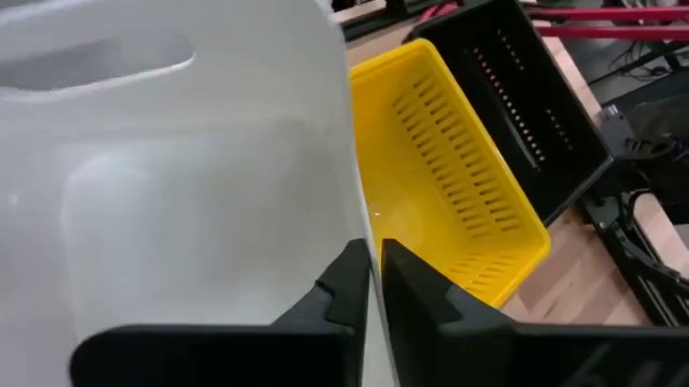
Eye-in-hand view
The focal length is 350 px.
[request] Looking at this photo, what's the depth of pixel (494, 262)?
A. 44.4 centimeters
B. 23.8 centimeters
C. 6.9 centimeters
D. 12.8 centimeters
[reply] B
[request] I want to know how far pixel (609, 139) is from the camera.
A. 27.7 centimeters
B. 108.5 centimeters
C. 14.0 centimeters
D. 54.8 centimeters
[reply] D
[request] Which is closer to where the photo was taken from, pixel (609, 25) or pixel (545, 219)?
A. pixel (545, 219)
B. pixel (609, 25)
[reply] A
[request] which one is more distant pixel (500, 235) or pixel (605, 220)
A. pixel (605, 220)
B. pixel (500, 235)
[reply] A
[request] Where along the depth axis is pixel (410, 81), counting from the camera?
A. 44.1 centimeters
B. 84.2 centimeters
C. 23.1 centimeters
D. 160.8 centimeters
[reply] C
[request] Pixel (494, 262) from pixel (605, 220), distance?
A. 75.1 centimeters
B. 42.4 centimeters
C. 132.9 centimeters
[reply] B
